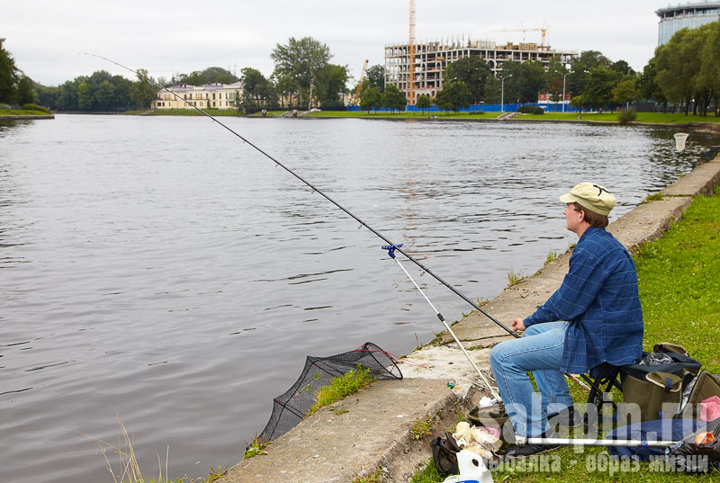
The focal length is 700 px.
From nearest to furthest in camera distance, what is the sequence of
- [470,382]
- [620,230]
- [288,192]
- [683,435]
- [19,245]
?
[683,435], [470,382], [620,230], [19,245], [288,192]

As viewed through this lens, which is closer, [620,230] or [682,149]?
[620,230]

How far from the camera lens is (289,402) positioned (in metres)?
5.23

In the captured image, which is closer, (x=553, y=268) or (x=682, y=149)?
(x=553, y=268)

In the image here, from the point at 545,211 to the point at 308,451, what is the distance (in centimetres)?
1554

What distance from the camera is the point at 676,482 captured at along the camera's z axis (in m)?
3.60

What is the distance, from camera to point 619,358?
3.84m

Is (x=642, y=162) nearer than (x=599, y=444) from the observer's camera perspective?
No

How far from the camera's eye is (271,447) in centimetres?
434

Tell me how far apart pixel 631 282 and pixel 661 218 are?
905cm

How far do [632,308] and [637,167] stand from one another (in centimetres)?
2944

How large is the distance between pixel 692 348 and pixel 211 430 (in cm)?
402

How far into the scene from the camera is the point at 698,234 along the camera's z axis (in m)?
10.9

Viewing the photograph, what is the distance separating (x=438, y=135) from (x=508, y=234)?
51917mm

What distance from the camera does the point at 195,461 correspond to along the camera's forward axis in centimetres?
555

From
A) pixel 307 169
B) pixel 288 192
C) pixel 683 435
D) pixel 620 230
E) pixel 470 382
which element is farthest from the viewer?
pixel 307 169

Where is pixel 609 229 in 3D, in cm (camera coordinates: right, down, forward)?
(402, -19, 1124)

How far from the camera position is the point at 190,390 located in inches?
274

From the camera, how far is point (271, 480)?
3.81 meters

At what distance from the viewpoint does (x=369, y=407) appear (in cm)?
474

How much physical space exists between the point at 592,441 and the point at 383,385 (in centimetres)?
175

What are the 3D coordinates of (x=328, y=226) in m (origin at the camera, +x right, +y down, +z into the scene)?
(-0.77, -0.37, 16.84)

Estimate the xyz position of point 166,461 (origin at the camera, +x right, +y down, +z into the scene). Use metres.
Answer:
(-1.52, 1.73, 5.48)
